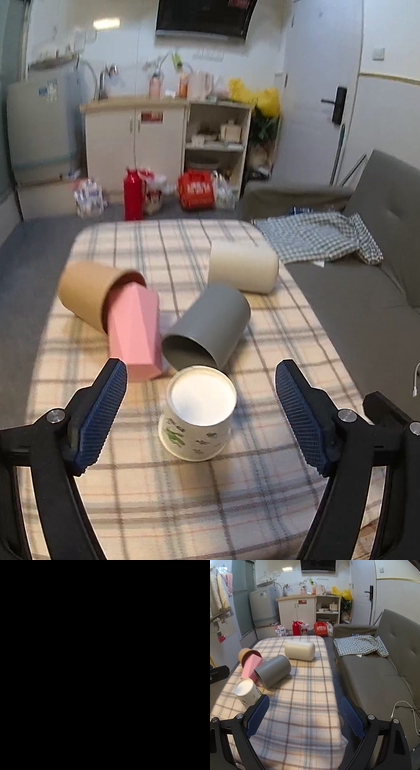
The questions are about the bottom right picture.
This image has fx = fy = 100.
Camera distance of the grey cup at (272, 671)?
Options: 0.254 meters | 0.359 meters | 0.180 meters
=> 0.254 meters
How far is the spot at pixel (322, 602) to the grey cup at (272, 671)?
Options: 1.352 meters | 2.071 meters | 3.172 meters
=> 2.071 meters
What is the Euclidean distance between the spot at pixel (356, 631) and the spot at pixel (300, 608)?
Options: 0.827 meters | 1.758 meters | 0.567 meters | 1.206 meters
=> 1.206 meters
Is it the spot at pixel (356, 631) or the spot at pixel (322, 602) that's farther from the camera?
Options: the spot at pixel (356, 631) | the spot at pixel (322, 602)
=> the spot at pixel (322, 602)
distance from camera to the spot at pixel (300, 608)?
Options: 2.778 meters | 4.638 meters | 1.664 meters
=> 1.664 meters
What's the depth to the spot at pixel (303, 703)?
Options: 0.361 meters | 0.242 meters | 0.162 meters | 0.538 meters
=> 0.242 meters
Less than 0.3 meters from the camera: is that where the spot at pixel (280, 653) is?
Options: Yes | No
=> No
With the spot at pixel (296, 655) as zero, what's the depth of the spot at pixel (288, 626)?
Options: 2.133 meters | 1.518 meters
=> 1.518 meters
